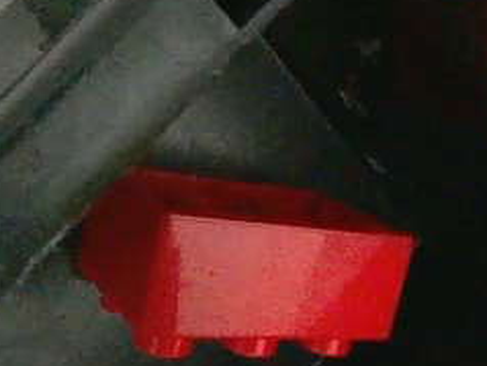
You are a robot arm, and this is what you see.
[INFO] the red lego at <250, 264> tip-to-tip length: 5.4 cm
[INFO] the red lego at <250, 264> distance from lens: 11.8 cm
